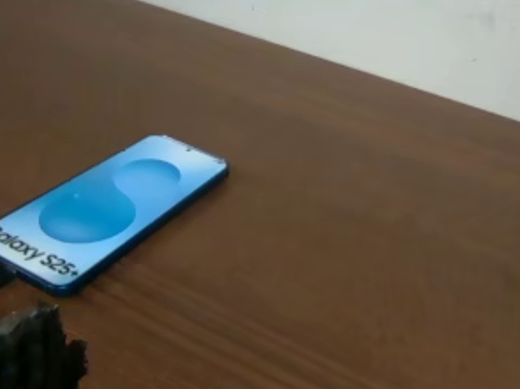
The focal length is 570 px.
> The phone located at x=66, y=234 is how far from the camera?
13.4 inches
> Need to know how long the phone located at x=66, y=234 is before moving on.
6.2 inches
